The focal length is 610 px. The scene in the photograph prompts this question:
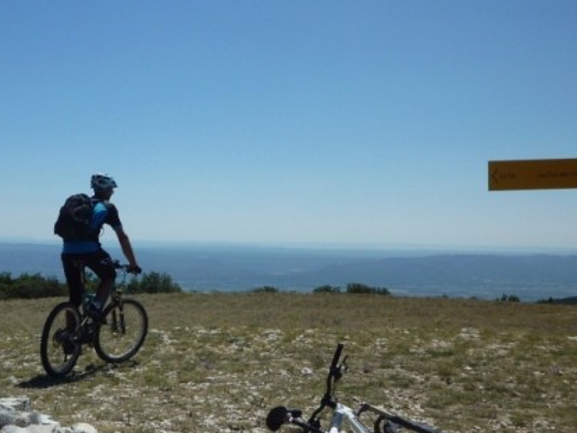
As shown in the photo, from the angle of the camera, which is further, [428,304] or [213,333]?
[428,304]

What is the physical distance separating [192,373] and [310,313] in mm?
8351

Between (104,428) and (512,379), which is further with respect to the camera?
(512,379)

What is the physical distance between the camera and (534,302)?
76.4ft

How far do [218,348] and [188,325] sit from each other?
3.26 metres

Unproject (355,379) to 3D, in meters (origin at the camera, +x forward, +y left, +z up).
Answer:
(9.89, -1.03, -2.62)

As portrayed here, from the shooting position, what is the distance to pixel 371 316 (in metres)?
17.5

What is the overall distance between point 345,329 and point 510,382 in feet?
15.7

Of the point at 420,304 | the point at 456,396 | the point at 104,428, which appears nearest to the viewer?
the point at 104,428

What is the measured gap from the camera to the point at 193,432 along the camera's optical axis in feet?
22.8

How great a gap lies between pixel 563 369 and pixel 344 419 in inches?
250

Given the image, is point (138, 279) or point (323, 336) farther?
point (138, 279)

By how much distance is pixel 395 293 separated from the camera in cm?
2578

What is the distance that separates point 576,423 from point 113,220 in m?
6.96

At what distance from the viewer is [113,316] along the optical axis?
10.2 meters

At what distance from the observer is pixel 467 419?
824 centimetres

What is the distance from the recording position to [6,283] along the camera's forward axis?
87.1ft

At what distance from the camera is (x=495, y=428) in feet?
26.1

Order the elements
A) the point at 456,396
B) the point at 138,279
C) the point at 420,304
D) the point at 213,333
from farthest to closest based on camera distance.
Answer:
the point at 138,279
the point at 420,304
the point at 213,333
the point at 456,396

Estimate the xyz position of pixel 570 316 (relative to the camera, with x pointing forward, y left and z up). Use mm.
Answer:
(18893, -7898, -2958)

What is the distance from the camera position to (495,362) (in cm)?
1131

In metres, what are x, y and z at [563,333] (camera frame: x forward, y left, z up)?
(14.88, -6.09, -2.71)

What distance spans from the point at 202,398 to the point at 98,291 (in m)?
2.79
